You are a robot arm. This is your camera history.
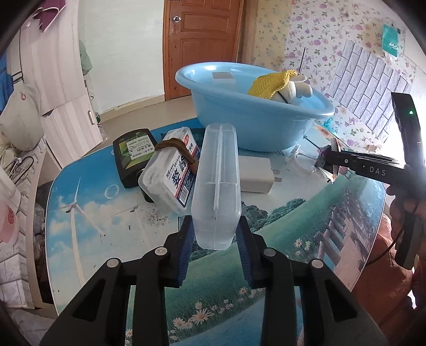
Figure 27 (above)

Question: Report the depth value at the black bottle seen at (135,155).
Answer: 17.8 centimeters.

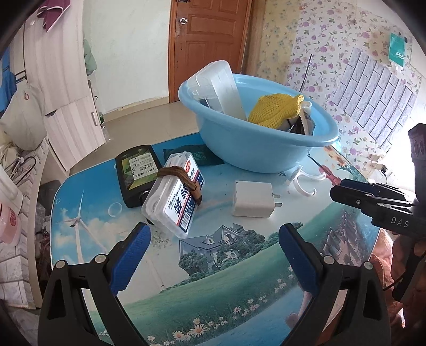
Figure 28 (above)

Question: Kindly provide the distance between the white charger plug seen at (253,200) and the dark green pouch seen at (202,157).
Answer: Around 10.1 centimeters.

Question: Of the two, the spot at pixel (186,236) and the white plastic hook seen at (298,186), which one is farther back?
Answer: The white plastic hook seen at (298,186) is the farther one.

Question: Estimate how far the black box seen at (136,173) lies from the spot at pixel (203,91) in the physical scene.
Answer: Just about 12.5 centimeters.

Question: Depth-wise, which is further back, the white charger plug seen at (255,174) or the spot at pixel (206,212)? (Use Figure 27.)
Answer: That's the white charger plug seen at (255,174).

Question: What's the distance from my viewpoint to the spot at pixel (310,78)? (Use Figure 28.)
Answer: About 107.3 centimeters.

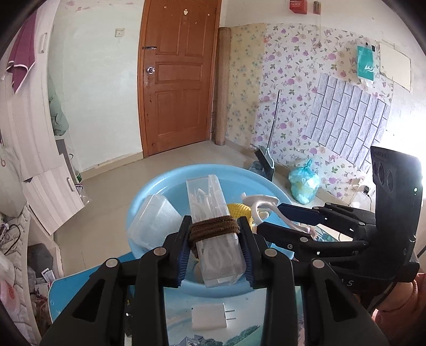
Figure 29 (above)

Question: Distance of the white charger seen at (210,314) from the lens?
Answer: Somewhere near 15.3 centimeters.

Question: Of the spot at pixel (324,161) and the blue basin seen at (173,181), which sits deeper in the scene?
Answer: My answer is the spot at pixel (324,161).

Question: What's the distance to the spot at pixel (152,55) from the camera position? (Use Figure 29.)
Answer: I'd say 107.2 centimeters.

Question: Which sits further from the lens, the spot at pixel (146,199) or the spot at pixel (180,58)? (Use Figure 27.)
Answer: The spot at pixel (180,58) is farther.

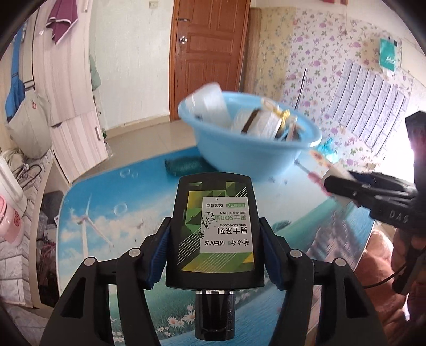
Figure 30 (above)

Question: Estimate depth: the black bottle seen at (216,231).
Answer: The camera is 9.4 centimeters from the black bottle seen at (216,231).

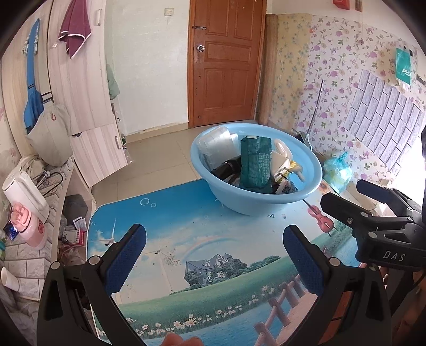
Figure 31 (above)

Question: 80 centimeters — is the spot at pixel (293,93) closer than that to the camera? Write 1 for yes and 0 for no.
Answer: 0

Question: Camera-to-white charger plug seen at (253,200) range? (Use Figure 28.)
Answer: That's 17.0 centimeters.

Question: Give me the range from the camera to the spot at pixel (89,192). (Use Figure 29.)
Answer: Roughly 106.3 centimeters.

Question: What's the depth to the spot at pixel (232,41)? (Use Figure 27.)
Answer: Approximately 133.6 centimeters.

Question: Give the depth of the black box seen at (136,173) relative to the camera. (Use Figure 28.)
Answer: I'd estimate 18.6 centimeters.

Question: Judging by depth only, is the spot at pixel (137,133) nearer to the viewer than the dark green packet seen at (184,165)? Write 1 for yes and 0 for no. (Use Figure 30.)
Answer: 0

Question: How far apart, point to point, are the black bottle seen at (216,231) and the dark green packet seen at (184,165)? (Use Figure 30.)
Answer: The distance is about 18.5 centimeters.

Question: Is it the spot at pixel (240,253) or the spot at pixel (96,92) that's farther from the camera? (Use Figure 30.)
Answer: Looks like the spot at pixel (96,92).

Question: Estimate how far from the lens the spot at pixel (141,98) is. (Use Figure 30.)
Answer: I'd say 129.5 centimeters.

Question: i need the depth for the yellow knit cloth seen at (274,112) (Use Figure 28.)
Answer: Looks like 19.1 centimeters.

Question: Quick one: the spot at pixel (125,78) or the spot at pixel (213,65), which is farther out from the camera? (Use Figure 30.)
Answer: The spot at pixel (213,65), it's more distant.

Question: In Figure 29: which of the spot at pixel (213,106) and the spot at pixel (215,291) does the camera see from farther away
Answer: It's the spot at pixel (213,106).

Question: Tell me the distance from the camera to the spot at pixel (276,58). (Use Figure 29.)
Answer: Approximately 109.1 centimeters.

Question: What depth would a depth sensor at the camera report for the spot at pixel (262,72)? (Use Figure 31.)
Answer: It's 156.4 centimeters away.

